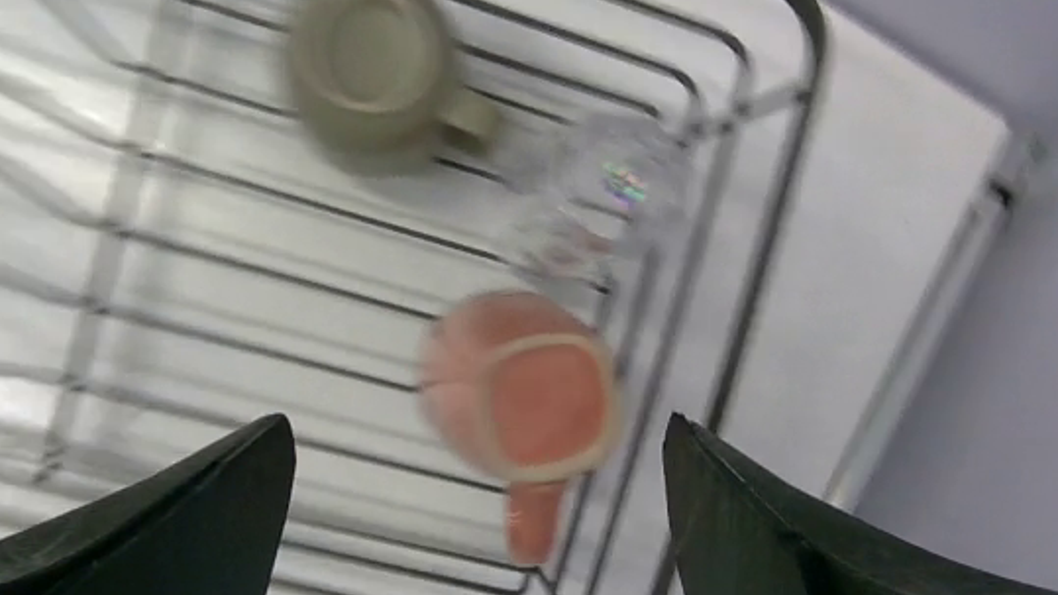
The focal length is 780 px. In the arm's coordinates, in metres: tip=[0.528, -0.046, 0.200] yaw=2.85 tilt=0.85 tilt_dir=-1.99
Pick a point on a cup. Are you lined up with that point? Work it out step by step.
Cup: pixel (379, 93)
Going straight down, the gripper lands at: (445, 390)
Gap right in the picture ≈ -0.019 m
Gap up in the picture ≈ 0.092 m
Picture right, in the arm's axes = (cos(yaw), sin(yaw)) = (cos(2.85), sin(2.85)) = (-0.958, 0.287)
Picture up, in the arm's axes = (-sin(yaw), cos(yaw)) = (-0.287, -0.958)
Move = gap right × picture right + gap up × picture up = -0.019 × (-0.958, 0.287) + 0.092 × (-0.287, -0.958) = (-0.008, -0.094) m
Target = tip + move = (0.528, -0.046) + (-0.008, -0.094) = (0.520, -0.140) m
Distance to move = √((-0.008)² + (-0.094)²) = 0.094 m
Lined up (within 0.02 m)? 0.094 ≥ 0.02, so no
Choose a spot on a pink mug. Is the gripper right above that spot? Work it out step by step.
Pink mug: pixel (519, 391)
Going straight down, the gripper lands at: (445, 390)
Gap right in the picture ≈ 0.021 m
Gap up in the picture ≈ 0.001 m
Picture right, in the arm's axes = (cos(yaw), sin(yaw)) = (cos(2.85), sin(2.85)) = (-0.958, 0.287)
Picture up, in the arm's axes = (-sin(yaw), cos(yaw)) = (-0.287, -0.958)
Move = gap right × picture right + gap up × picture up = 0.021 × (-0.958, 0.287) + 0.001 × (-0.287, -0.958) = (-0.020, 0.005) m
Target = tip + move = (0.528, -0.046) + (-0.020, 0.005) = (0.508, -0.041) m
Distance to move = √((-0.020)² + 0.005²) = 0.021 m
Lined up (within 0.02 m)? 0.021 ≥ 0.02, so no
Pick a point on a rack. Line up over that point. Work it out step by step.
Rack: pixel (118, 266)
Going straight down, the gripper lands at: (445, 390)
Gap right in the picture ≈ -0.125 m
Gap up in the picture ≈ 0.041 m
Picture right, in the arm's axes = (cos(yaw), sin(yaw)) = (cos(2.85), sin(2.85)) = (-0.958, 0.287)
Picture up, in the arm's axes = (-sin(yaw), cos(yaw)) = (-0.287, -0.958)
Move = gap right × picture right + gap up × picture up = -0.125 × (-0.958, 0.287) + 0.041 × (-0.287, -0.958) = (0.108, -0.075) m
Target = tip + move = (0.528, -0.046) + (0.108, -0.075) = (0.636, -0.121) m
Distance to move = √(0.108² + (-0.075)²) = 0.131 m
Lined up before the move (within 0.02 m)? 0.131 ≥ 0.02, so no
